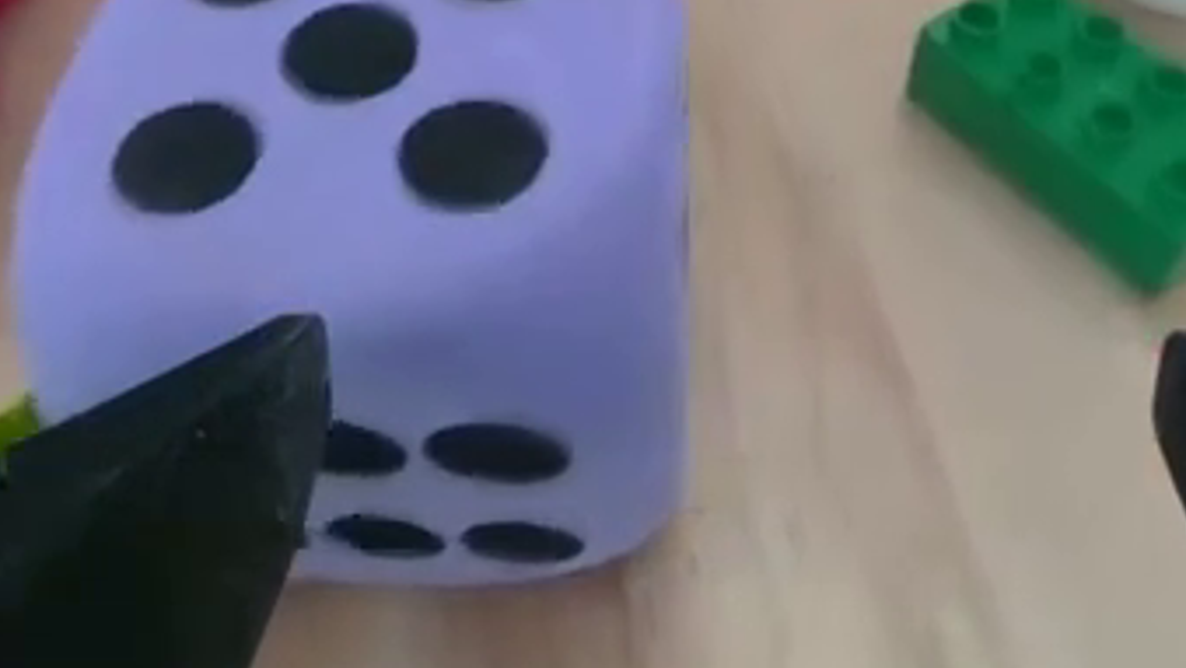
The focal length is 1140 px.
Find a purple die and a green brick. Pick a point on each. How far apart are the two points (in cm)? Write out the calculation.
Purple die: pixel (365, 138), depth ~ 12.6 cm
Green brick: pixel (1142, 159), depth ~ 19.9 cm
Offset across the image ~ 11.8 cm
Depth offset = 19.9 - 12.6 = 7.3 cm
Distance = sqrt(offset across the image**2 + depth offset**2) = sqrt(11.8**2 + 7.3**2) = 13.9 cm
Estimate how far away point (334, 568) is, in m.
0.16
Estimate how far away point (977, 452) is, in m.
0.19
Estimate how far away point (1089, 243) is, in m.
0.21
